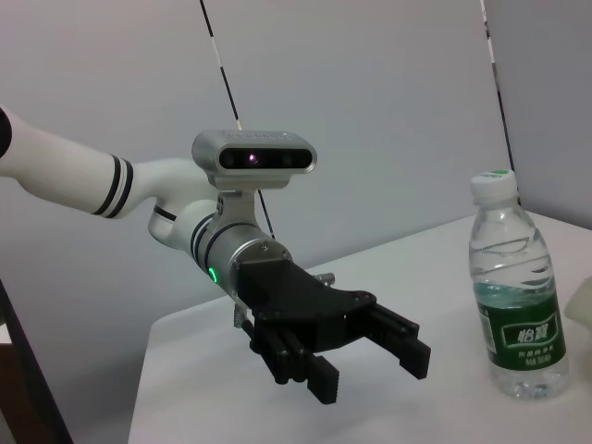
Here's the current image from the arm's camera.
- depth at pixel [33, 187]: 0.460 m.
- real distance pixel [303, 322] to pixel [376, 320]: 0.051 m.
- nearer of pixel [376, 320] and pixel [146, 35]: Pixel [376, 320].
